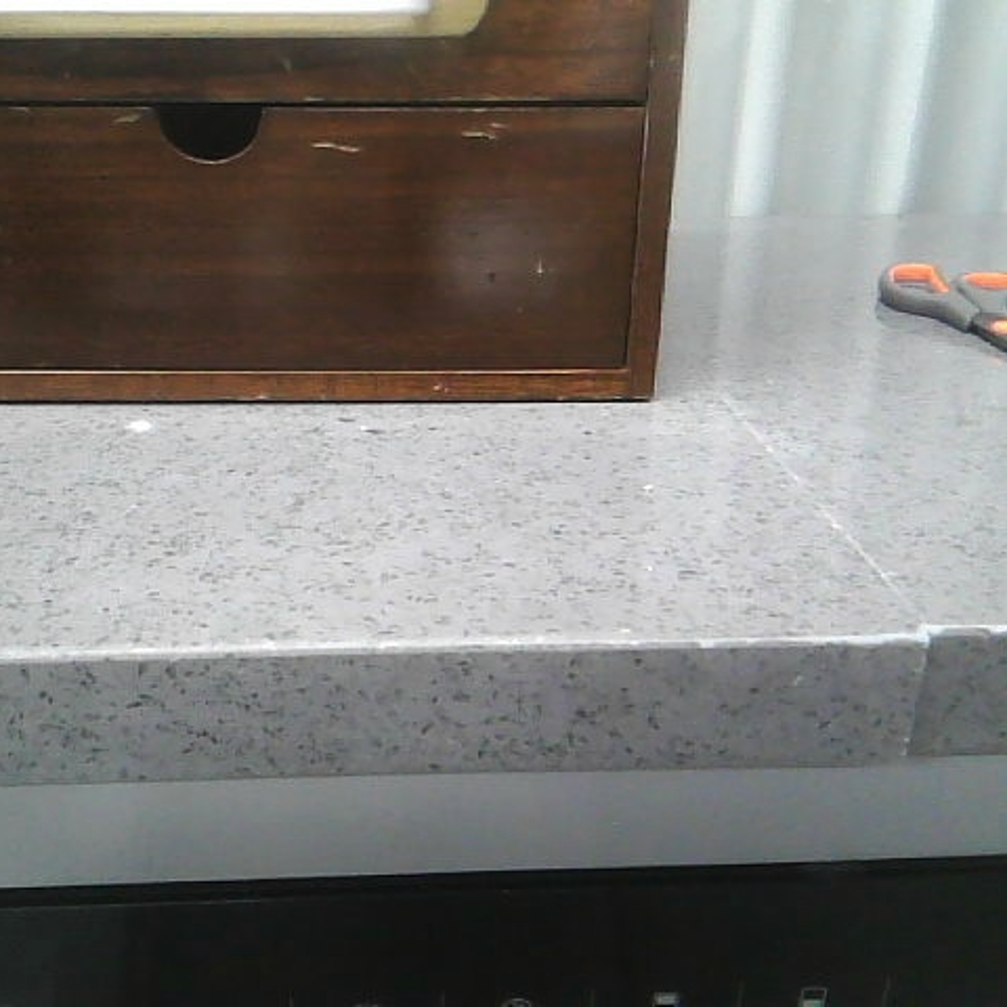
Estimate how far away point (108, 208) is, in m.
0.39
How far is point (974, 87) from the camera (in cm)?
90.1
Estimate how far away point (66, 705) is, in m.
0.26
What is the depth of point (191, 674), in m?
0.26
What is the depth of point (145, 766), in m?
0.27
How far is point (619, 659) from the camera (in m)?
0.26
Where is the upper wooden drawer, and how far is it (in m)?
(129, 51), 0.371 m
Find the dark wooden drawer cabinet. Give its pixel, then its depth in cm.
(34, 202), 39.2 cm
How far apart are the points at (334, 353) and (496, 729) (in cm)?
19.7
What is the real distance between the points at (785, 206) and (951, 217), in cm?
14.6
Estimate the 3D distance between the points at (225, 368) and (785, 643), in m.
0.25
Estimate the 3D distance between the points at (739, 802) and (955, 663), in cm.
7.4
